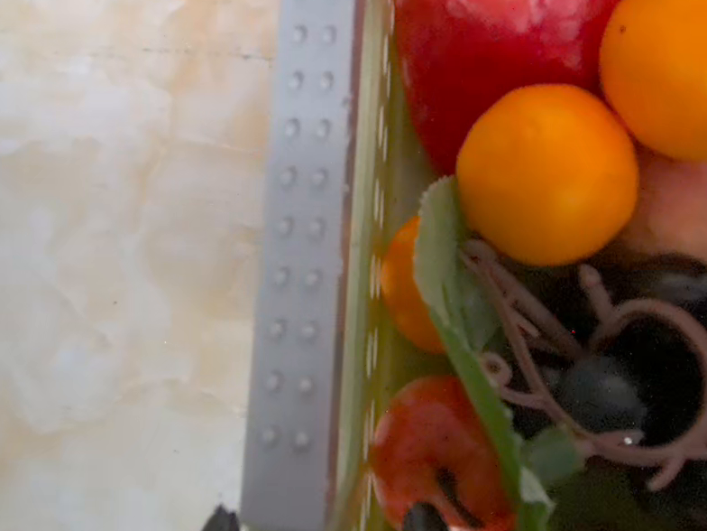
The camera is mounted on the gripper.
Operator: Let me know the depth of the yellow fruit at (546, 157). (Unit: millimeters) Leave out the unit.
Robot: 108
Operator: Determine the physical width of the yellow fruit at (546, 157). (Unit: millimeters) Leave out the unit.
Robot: 31
